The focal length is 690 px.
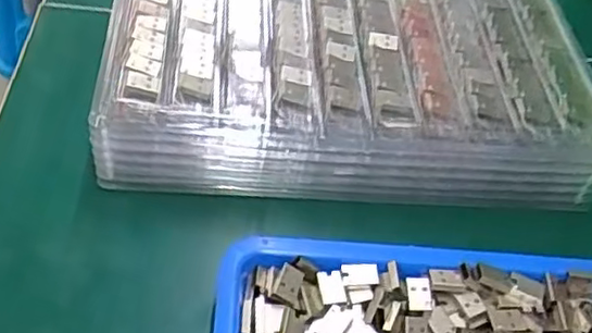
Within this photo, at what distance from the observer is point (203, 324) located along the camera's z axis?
1.138ft

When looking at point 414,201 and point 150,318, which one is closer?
point 150,318

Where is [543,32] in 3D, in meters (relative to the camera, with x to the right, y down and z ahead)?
(0.160, -0.087, 0.446)

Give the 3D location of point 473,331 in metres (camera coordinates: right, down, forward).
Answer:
(0.088, 0.081, 0.342)

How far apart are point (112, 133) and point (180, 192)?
53 millimetres

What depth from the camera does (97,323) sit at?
346mm

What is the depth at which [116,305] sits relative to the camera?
35.4 cm

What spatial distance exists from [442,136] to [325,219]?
3.43 inches

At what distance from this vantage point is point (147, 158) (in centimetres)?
37.8

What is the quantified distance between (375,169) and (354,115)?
0.032m

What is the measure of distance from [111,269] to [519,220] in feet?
0.798

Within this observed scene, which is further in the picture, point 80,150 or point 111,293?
point 80,150

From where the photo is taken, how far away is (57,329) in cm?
34.1

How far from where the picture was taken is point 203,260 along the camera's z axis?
14.64 inches

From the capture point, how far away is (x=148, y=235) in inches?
15.08

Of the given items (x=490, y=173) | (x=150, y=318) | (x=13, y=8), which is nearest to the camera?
(x=150, y=318)

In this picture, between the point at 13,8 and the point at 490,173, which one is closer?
the point at 490,173

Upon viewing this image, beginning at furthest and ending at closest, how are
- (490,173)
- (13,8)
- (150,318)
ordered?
(13,8), (490,173), (150,318)

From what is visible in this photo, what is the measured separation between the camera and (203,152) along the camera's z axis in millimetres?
377

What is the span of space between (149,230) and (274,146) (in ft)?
0.278

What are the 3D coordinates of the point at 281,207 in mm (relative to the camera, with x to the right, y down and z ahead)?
(-8, 24, 409)

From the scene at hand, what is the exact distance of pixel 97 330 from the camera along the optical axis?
1.128 feet

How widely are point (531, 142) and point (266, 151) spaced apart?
0.146m
